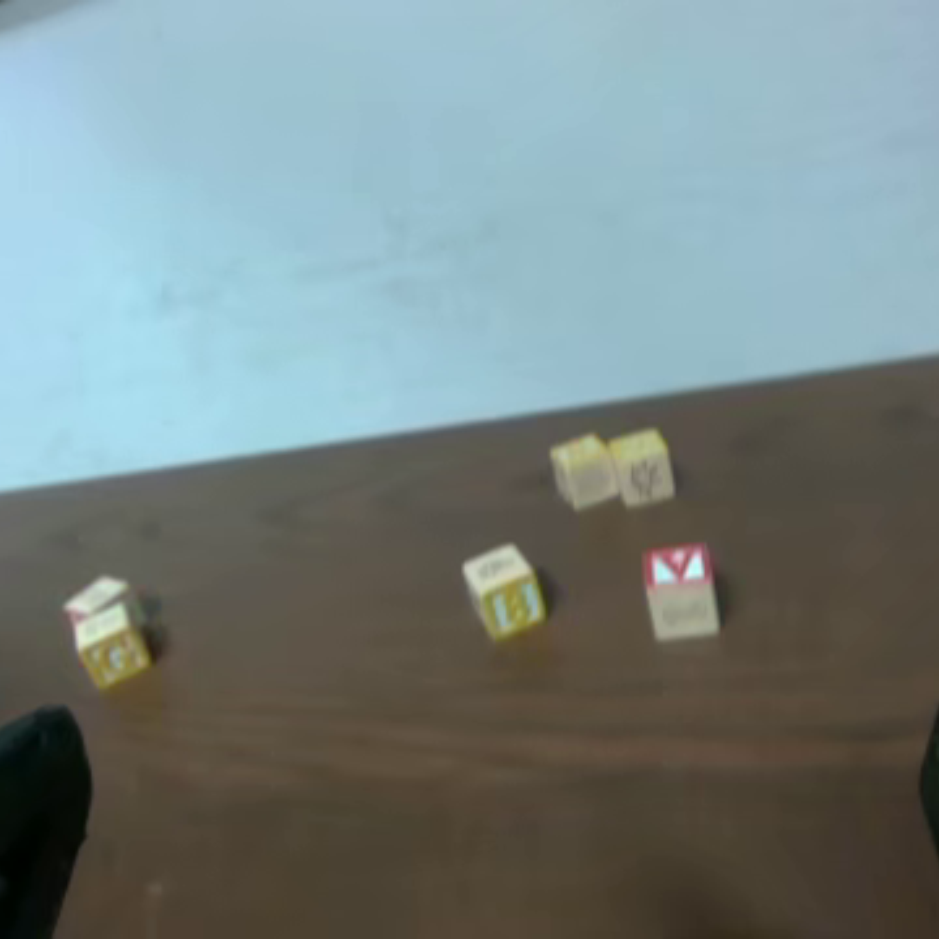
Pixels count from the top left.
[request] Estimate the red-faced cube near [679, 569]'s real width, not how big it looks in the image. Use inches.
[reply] 1.2 in
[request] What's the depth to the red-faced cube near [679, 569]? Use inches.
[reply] 14.9 in
